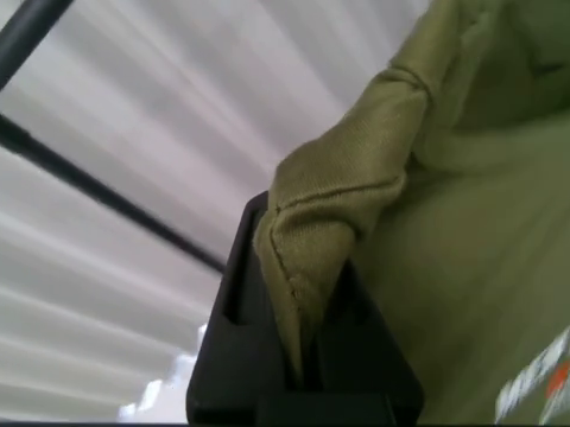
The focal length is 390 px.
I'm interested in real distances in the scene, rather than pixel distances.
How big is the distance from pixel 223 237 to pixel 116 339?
55.2 cm

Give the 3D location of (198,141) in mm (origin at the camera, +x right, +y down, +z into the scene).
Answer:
(-247, -205, 1086)

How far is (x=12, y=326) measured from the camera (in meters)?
1.123

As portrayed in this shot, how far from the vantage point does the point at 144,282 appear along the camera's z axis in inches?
50.79

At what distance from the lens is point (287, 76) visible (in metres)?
1.087

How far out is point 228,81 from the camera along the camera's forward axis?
1.022m

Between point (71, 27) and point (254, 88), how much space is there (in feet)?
1.545

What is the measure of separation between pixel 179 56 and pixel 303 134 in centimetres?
45.3

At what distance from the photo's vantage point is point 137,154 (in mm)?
1028

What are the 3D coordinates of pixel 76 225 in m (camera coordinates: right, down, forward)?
(-0.609, 0.037, 1.068)

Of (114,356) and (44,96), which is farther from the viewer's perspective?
(114,356)

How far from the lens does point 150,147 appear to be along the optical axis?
1.031m

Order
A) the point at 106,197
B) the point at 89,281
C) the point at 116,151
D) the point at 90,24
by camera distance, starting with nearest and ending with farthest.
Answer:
the point at 106,197 → the point at 90,24 → the point at 116,151 → the point at 89,281

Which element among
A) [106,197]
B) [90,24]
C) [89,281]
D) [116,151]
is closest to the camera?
[106,197]

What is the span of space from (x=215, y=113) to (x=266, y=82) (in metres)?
0.166

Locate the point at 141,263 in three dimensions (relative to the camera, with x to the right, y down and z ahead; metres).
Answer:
(-0.475, 0.168, 1.237)

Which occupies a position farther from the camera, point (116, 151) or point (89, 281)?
point (89, 281)

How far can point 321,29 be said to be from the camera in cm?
104.7

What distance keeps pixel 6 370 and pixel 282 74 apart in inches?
51.37

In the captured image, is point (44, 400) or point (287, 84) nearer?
point (287, 84)

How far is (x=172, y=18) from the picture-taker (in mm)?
874

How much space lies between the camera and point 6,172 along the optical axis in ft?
2.974

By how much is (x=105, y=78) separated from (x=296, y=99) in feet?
1.738
